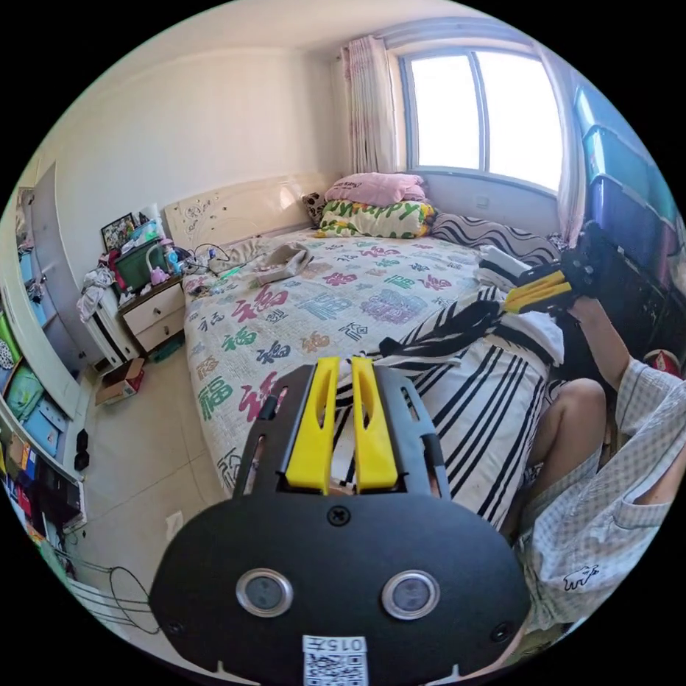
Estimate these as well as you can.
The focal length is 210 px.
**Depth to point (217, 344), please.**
53.7 cm

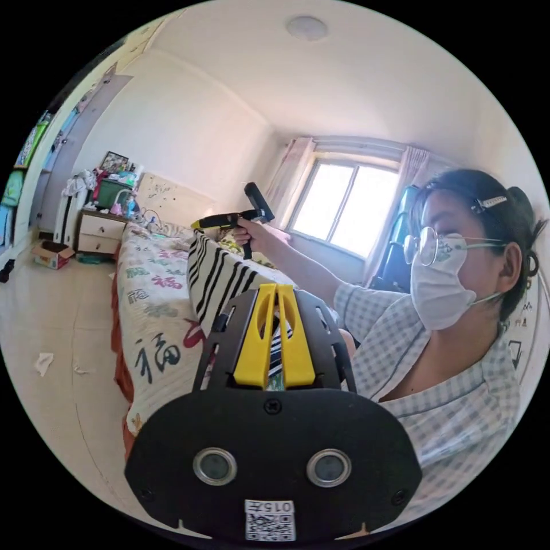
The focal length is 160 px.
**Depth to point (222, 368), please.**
6.2 cm

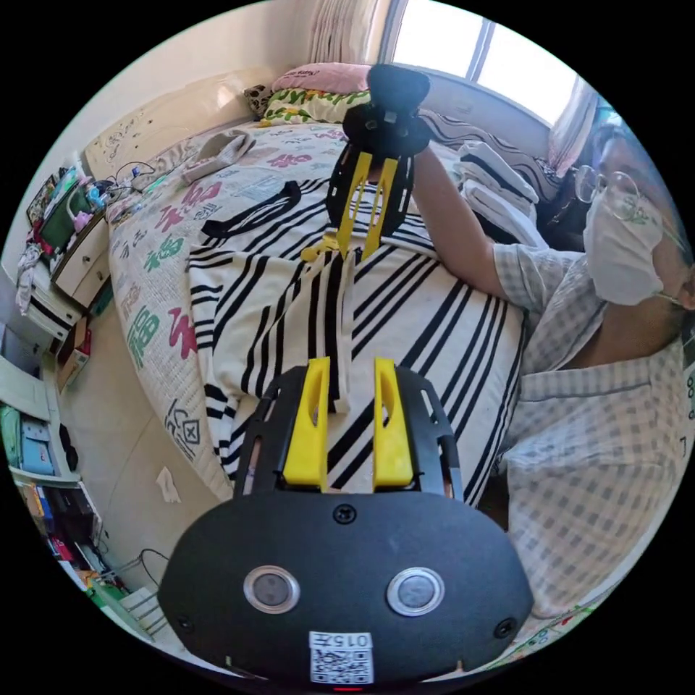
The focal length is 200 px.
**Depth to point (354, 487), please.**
16.7 cm

